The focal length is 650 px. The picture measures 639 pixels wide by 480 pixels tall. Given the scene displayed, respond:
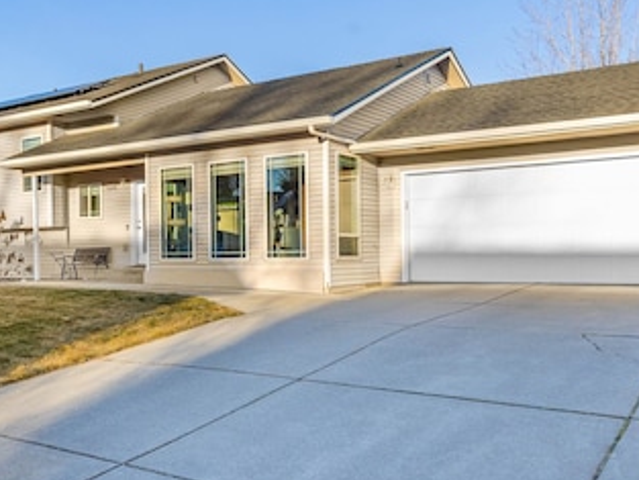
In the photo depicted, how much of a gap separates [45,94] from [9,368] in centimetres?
1286

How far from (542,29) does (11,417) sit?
22233 mm

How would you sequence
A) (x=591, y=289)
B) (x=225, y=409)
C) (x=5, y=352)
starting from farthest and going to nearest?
(x=591, y=289)
(x=5, y=352)
(x=225, y=409)

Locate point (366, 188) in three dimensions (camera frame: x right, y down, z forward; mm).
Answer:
(824, -935, 12177)

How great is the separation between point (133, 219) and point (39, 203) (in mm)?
2778

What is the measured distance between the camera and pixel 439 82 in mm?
15318

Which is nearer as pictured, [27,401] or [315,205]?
[27,401]

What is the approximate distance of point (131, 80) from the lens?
56.1 ft

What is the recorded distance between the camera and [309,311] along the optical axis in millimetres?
8992

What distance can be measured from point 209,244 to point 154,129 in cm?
284

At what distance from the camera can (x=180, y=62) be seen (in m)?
19.1

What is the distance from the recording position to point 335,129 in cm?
1131

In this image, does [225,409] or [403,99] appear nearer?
[225,409]

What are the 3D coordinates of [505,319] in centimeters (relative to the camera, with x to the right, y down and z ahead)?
(213, 93, 779)

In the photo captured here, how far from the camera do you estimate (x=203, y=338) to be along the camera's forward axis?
751cm

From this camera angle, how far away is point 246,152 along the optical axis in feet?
38.8

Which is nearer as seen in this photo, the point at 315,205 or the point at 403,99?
the point at 315,205

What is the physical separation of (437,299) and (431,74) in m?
6.79

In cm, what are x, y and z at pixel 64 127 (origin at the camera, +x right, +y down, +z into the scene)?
(-635, -279, 1562)

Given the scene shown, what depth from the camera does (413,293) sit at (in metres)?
10.7

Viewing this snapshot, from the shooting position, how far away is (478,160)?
11730 mm

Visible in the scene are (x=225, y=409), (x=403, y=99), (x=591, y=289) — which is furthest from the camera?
(x=403, y=99)

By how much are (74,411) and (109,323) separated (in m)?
3.34
